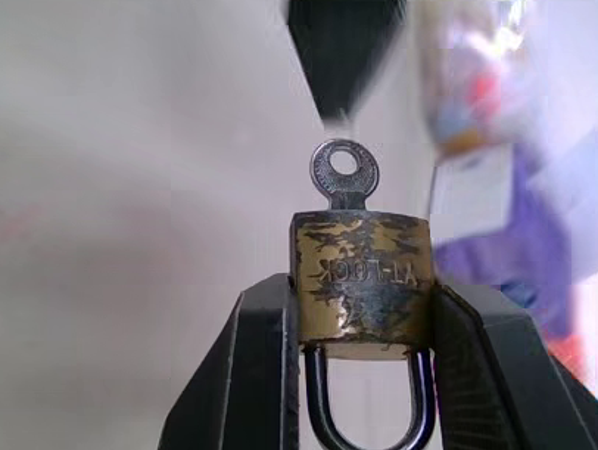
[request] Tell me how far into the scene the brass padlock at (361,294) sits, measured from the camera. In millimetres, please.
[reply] 92 mm
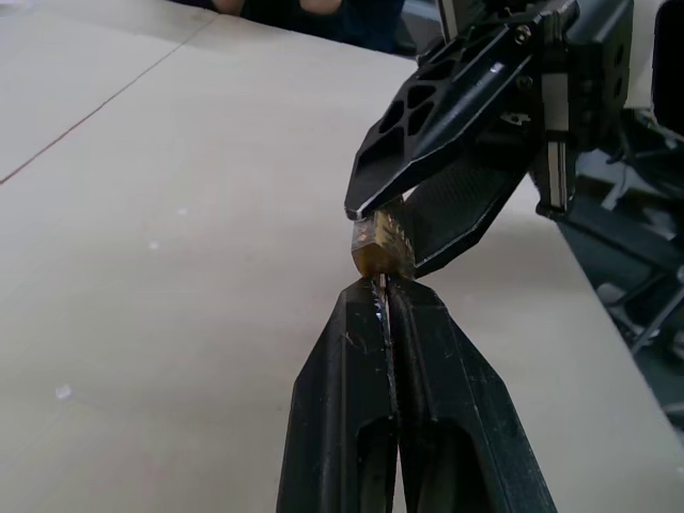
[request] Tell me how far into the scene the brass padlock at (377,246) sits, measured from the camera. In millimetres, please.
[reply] 92 mm
